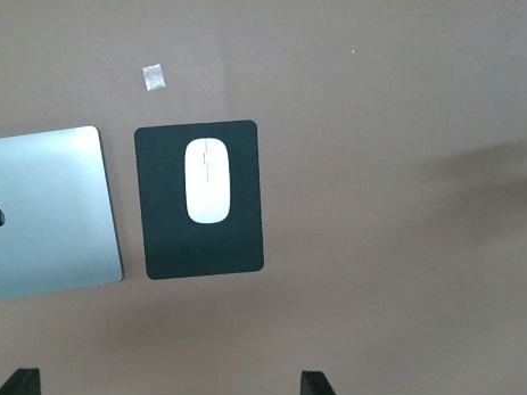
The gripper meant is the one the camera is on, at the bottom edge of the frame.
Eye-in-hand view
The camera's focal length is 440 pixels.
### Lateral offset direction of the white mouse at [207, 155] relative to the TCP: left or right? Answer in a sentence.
Compared with the jaws, the white mouse at [207, 155] is off to the right.

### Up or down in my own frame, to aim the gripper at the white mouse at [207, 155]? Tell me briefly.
Shift up.

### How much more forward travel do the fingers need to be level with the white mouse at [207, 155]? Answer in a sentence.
For the fingertips to be even with the white mouse at [207, 155], the arm must advance 434 millimetres.

